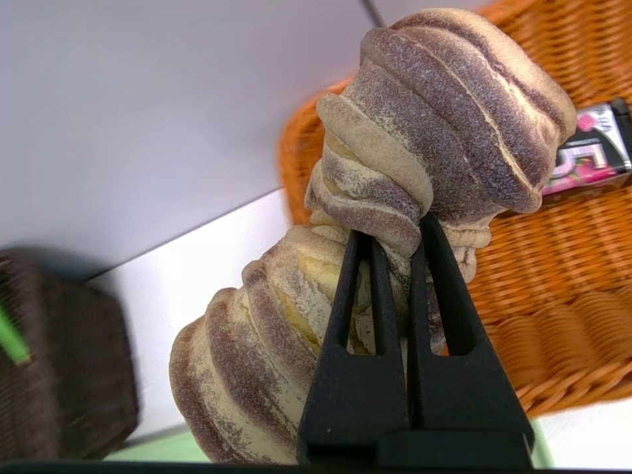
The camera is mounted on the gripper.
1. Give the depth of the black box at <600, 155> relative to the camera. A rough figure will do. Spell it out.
Nine inches
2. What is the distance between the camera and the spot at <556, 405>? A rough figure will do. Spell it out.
Seven inches
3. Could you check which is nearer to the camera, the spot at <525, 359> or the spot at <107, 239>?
The spot at <525, 359>
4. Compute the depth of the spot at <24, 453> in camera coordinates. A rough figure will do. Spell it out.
Seventeen inches
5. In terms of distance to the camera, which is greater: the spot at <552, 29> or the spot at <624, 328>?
The spot at <552, 29>
